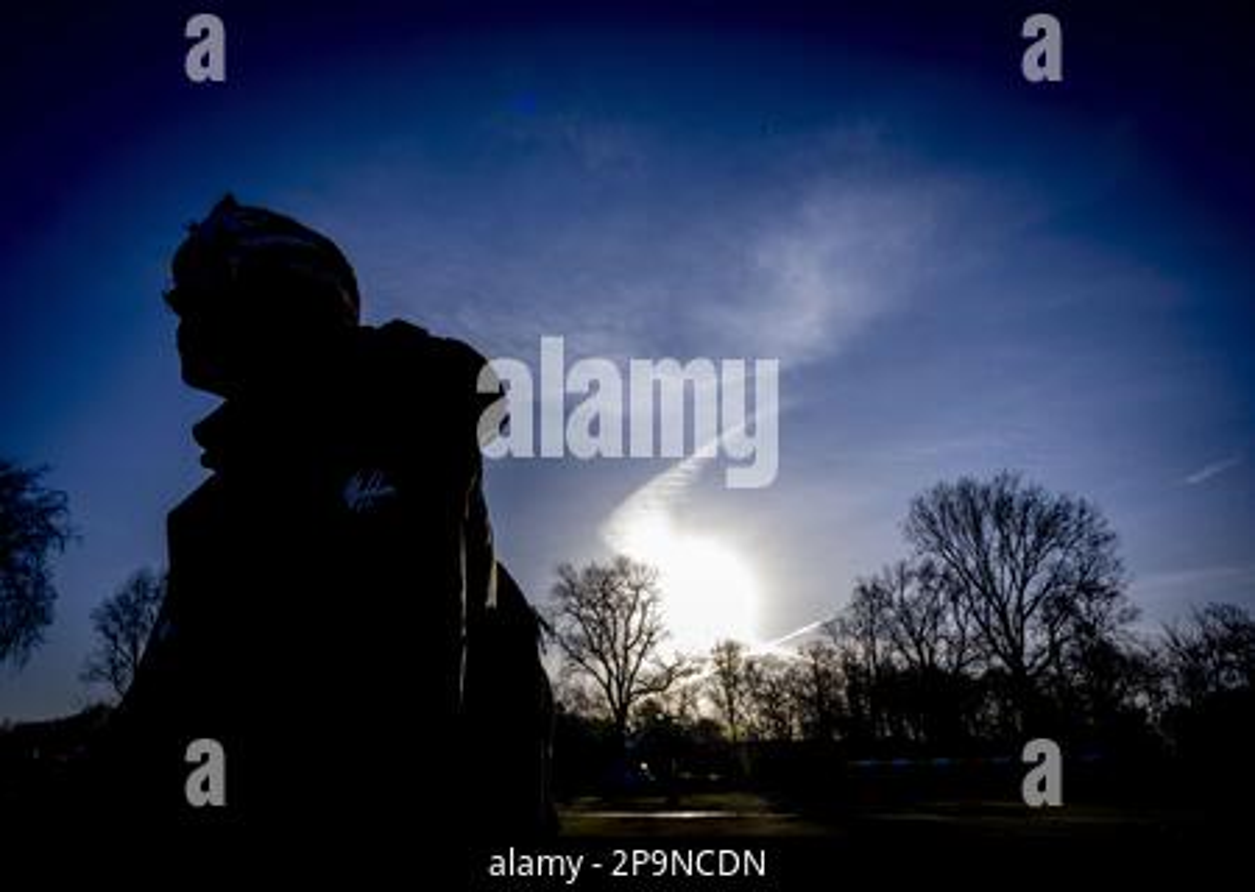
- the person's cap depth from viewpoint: 1142 millimeters
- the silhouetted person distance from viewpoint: 882 millimeters
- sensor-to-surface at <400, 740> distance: 811 millimeters
